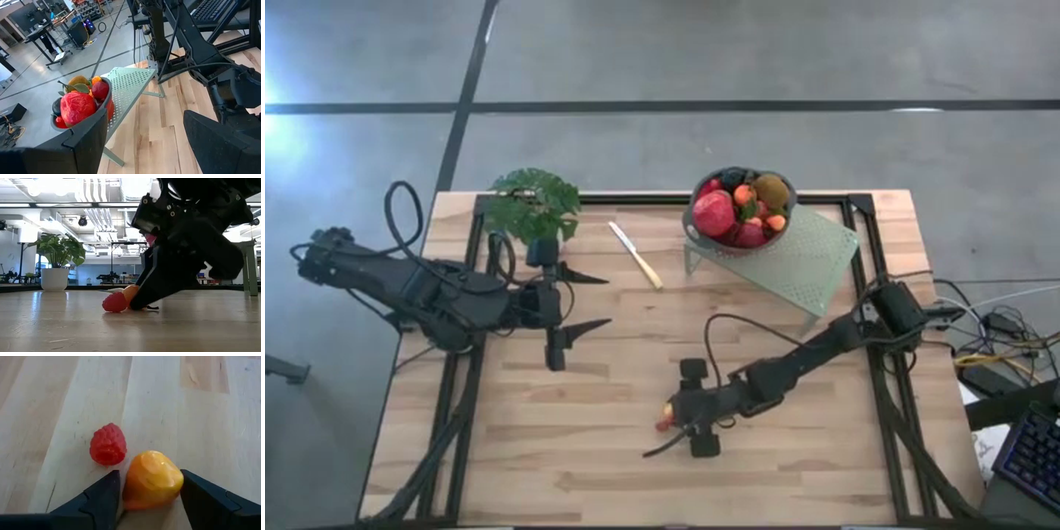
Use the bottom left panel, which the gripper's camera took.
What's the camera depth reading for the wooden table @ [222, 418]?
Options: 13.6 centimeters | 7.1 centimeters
13.6 centimeters
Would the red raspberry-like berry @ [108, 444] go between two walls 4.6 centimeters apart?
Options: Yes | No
Yes
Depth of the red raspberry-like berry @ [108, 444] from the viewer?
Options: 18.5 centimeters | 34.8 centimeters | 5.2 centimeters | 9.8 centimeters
9.8 centimeters
